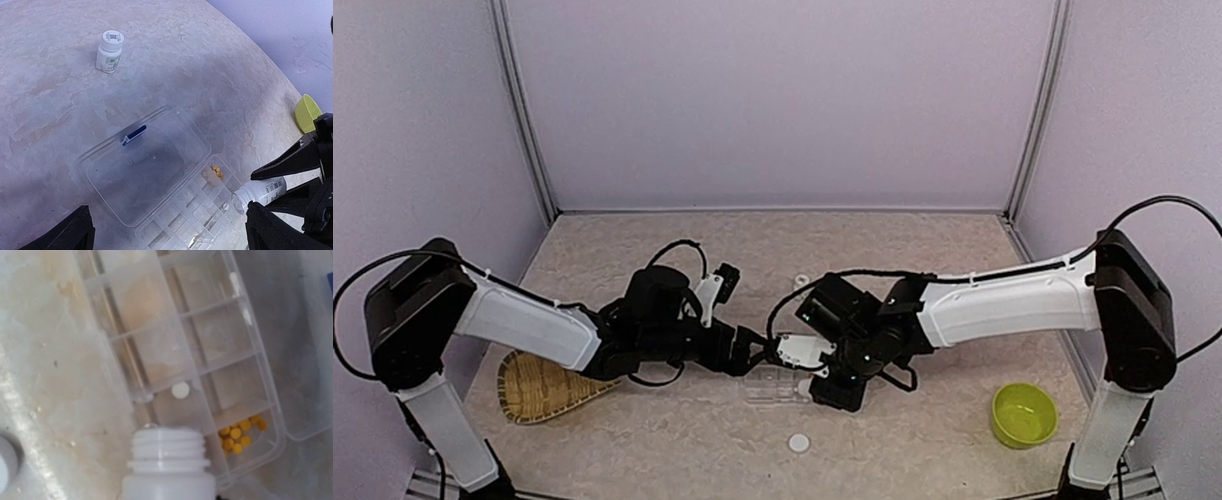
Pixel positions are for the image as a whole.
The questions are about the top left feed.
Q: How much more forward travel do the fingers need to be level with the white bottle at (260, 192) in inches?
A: 1.7 in.
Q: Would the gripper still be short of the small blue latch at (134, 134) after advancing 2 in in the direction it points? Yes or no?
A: Yes.
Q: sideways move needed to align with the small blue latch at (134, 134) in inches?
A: Left: 1.3 in.
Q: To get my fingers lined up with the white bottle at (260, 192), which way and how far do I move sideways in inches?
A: Right: 3.4 in.
